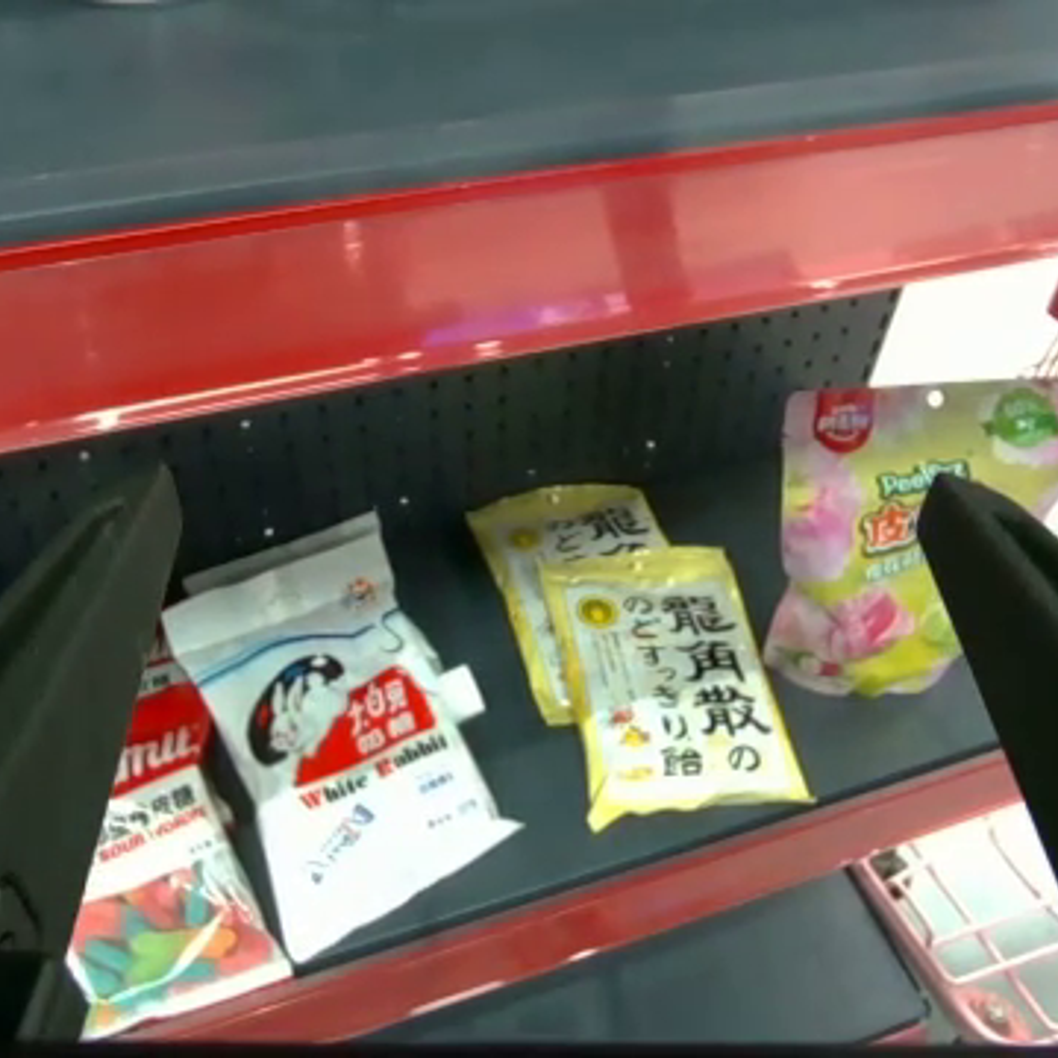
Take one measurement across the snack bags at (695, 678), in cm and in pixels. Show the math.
Real size: about 12.0 cm
Opposite edges: (574, 701), (762, 666)
Size in the image = sqrt((762 - 574)^2 + (701 - 666)^2) = 191 px
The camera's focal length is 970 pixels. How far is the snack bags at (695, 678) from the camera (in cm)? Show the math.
Distance = focal length * real size / size in the image = 970 * 12.0 / 191 = 60.9 cm
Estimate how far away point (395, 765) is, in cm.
52.6
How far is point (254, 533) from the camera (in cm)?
64.4
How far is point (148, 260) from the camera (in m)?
0.19
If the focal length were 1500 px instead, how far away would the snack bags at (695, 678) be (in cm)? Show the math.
Distance = focal length * real size / size in the image = 1500 * 12.0 / 191 = 94.2 cm
